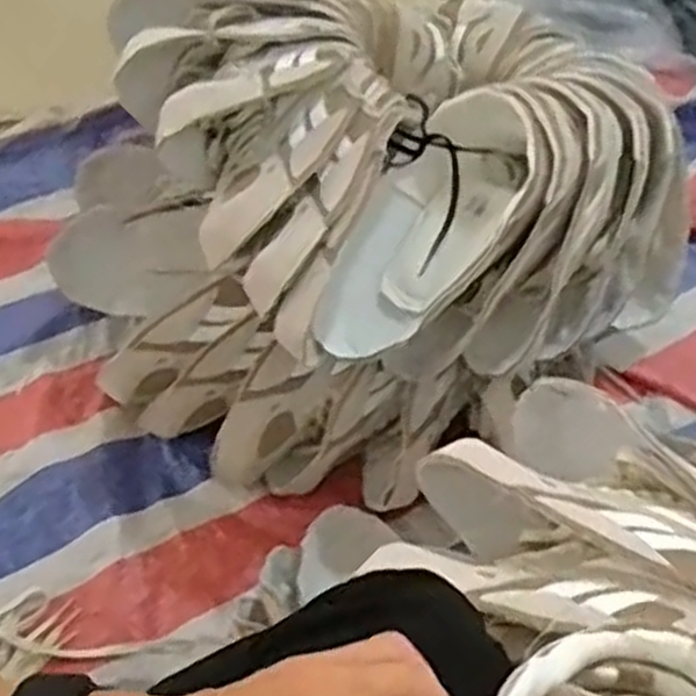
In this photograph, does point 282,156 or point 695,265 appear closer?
point 282,156

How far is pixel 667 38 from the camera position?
4.000 feet

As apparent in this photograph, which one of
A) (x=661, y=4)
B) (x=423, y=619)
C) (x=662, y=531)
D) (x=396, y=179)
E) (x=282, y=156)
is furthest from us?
(x=661, y=4)

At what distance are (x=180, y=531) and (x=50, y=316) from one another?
27.0cm

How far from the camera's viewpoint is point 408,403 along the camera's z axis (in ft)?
2.639

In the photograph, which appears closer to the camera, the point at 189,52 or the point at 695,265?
the point at 189,52

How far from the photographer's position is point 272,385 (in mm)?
805

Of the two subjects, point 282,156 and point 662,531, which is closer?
point 662,531

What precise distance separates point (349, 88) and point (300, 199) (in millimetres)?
121

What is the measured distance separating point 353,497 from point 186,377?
191mm

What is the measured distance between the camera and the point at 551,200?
0.732 m

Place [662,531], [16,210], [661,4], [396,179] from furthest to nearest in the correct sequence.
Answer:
[661,4]
[16,210]
[396,179]
[662,531]

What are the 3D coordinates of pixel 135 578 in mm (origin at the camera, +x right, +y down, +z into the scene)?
(-186, 201, 791)

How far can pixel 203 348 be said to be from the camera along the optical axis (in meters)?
0.824

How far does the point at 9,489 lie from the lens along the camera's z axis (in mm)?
830

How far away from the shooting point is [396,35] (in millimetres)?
890

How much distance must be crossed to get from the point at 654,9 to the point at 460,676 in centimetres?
99.8

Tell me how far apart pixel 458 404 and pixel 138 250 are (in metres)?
0.350

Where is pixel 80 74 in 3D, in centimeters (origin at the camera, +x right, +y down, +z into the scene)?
(-44.7, -45.6, 154.3)

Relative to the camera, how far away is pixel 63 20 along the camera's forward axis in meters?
1.495

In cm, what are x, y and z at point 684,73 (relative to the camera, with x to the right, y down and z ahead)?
(42.0, -34.2, 122.1)

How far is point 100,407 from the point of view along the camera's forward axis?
905 mm

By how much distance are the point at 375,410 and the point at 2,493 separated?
0.352 m
